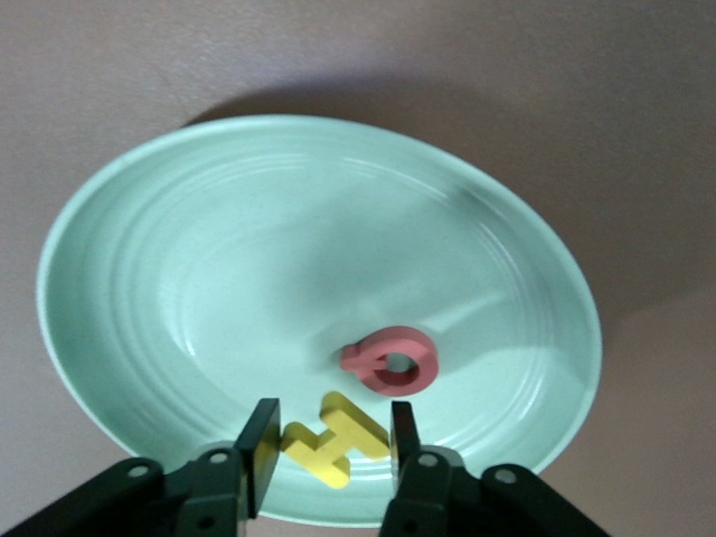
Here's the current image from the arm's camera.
Is the yellow letter located at 335,436 or is the mint plate located at 134,280 the farther one from the camera? mint plate
So how far away from us is pixel 255,93 in this picture? (Unit: centimeters) 13.0
What distance is pixel 461,392 from the camera at? (Unit: centimeters) 18.6
Give me the depth of pixel 52,303. (Unit: centimeters) 14.9
